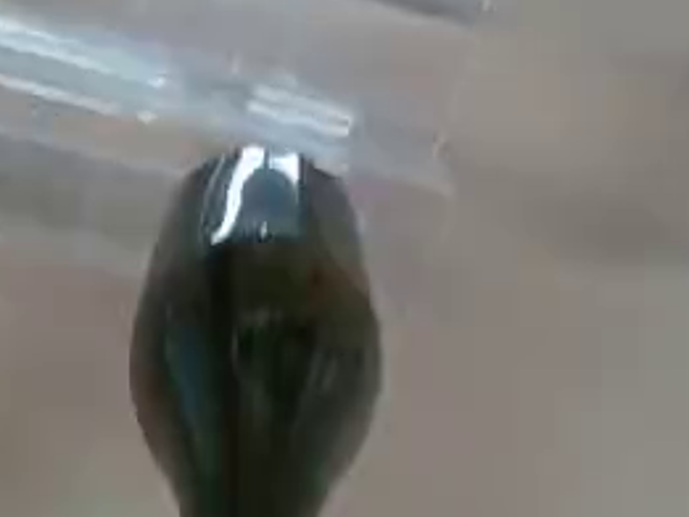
Is the spot at x=85, y=54 further back in the scene than the spot at x=492, y=354? (yes/no)
no
Distance of the spot at x=48, y=367 relative to the spot at x=619, y=154?
37.2 centimetres
Checking: how far is the spot at x=370, y=22 from the spot at x=492, y=354?
22.3 centimetres
How far does the spot at x=48, y=367 lie from the point of view of this shot?
63.7 centimetres
What's the depth to the spot at x=104, y=267?
61.6 centimetres
